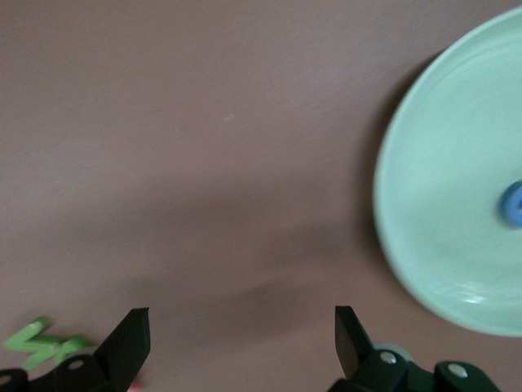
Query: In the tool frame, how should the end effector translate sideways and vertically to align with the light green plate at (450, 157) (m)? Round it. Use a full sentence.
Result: In the end effector's frame, pointing the fingers straight at the light green plate at (450, 157) calls for a shift of 0.13 meters to the right and 0.08 meters up.
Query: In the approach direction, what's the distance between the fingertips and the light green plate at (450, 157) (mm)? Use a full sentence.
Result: Projected onto the approach axis, the distance from the fingertips to the light green plate at (450, 157) comes to 50 millimeters.
